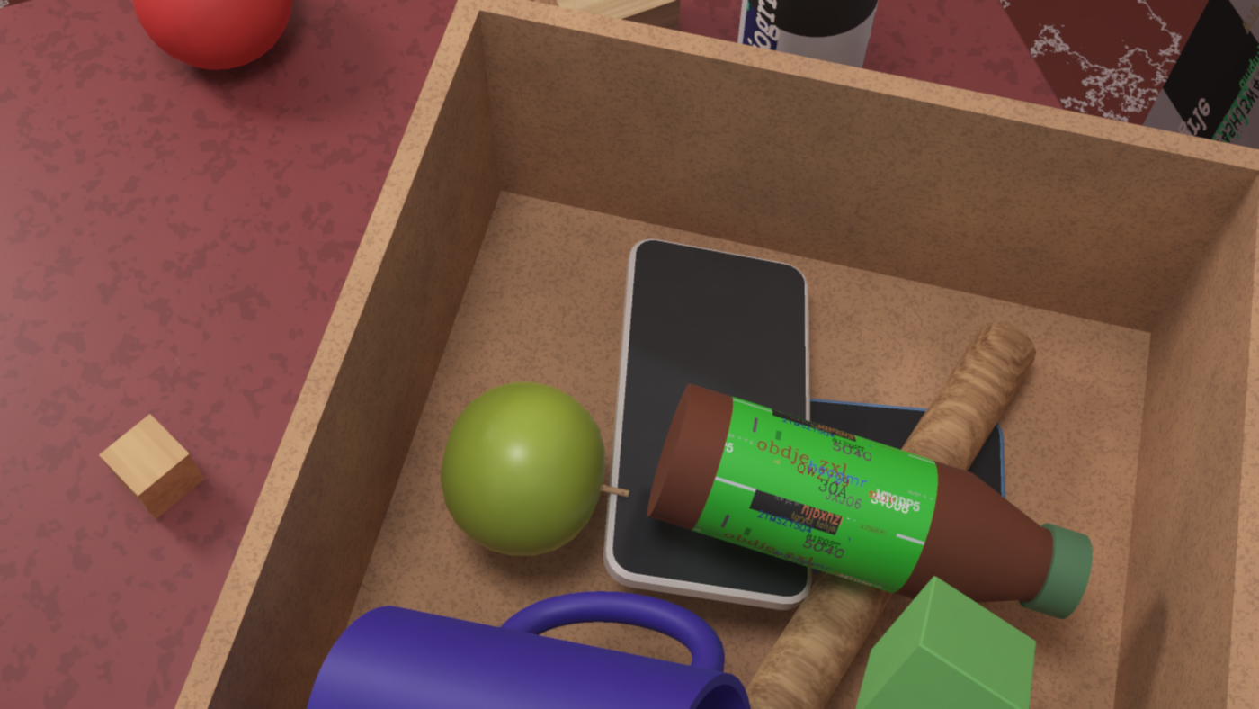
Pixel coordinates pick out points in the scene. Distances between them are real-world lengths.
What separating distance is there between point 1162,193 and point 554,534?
251 mm

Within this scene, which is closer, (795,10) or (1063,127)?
(1063,127)

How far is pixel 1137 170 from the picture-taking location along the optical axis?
1.717ft

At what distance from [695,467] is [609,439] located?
0.390 ft

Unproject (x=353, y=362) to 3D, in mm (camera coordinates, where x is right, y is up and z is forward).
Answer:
(-91, -3, 482)

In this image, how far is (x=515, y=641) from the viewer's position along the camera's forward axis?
1.363ft

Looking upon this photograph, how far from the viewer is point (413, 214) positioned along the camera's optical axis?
0.512 meters

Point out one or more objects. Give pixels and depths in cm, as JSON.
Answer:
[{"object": "cube", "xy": [152, 466], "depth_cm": 55.5}, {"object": "bottle", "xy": [857, 507], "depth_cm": 47.3}]

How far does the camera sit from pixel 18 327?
61.0cm

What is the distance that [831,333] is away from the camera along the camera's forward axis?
1.999ft

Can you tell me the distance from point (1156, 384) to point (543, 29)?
278mm

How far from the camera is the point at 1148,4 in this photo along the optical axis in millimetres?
1579

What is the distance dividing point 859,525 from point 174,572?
0.265 m

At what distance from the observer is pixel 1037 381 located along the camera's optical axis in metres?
0.600

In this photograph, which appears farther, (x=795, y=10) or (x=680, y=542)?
(x=795, y=10)

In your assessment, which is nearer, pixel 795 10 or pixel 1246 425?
pixel 1246 425

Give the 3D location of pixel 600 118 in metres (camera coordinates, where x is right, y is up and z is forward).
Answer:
(-0.011, 0.093, 0.576)

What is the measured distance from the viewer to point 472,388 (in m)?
0.596
